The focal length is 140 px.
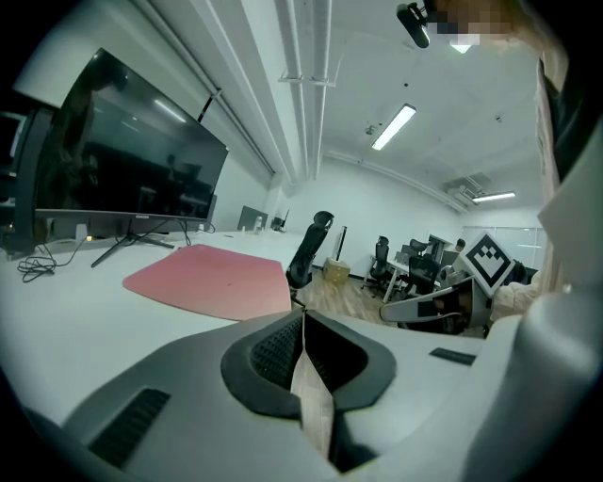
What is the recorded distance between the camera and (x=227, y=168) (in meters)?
1.21

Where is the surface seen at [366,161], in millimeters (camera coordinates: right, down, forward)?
(1529, -1850, 2954)

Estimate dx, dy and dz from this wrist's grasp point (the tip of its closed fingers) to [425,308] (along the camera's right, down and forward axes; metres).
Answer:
(0.142, 0.031, 0.021)

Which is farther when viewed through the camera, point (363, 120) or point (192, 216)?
point (363, 120)

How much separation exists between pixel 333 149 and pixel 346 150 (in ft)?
1.09

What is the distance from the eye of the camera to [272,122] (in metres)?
1.31

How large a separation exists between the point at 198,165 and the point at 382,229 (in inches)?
147.63

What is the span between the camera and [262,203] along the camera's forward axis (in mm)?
2372

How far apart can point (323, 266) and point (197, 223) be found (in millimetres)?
3013

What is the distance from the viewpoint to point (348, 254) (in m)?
3.38

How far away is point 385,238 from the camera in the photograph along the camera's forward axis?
8.356 feet

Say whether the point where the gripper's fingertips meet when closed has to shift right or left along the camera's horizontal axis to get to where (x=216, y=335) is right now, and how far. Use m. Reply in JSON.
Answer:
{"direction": "left", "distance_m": 0.054}

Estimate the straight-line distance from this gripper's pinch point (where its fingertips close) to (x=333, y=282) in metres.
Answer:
2.97

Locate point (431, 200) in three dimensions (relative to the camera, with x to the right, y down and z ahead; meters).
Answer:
(3.745, -1.122, 3.234)

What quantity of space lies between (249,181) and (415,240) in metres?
2.32

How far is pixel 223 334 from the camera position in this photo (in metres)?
0.06

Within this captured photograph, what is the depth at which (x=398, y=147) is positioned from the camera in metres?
2.57

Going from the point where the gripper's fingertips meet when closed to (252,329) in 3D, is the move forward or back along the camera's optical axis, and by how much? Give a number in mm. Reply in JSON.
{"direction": "back", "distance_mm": 40}

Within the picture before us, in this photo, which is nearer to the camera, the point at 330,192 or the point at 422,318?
the point at 422,318

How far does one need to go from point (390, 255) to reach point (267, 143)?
3653mm

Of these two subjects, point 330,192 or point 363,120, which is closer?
point 363,120

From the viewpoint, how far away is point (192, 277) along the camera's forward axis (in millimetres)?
311

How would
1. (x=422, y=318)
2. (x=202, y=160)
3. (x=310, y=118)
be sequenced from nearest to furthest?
(x=422, y=318) → (x=202, y=160) → (x=310, y=118)

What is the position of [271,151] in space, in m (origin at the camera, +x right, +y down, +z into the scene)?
(-0.404, -1.175, 1.690)

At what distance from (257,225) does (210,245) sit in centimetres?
84.8

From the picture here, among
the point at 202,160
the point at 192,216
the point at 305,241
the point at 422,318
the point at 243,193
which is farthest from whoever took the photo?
the point at 243,193

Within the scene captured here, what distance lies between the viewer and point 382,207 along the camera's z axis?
3.28 m
